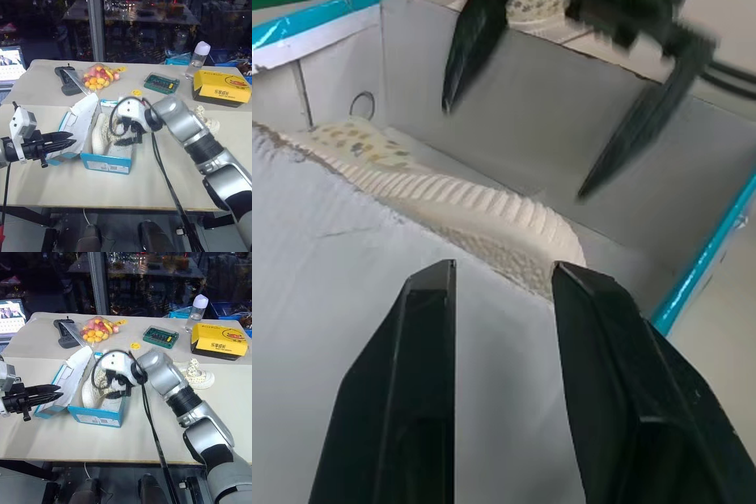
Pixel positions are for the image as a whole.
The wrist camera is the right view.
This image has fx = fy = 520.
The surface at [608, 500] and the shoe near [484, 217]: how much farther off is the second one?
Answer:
9.6 centimetres
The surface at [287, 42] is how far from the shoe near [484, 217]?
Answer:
15.4 centimetres
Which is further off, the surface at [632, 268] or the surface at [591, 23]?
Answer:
the surface at [632, 268]
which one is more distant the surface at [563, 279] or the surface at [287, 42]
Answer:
the surface at [287, 42]
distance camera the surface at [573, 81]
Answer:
22.3 centimetres
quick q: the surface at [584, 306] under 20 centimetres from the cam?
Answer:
yep
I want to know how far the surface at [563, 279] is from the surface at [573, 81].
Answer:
15.3 centimetres
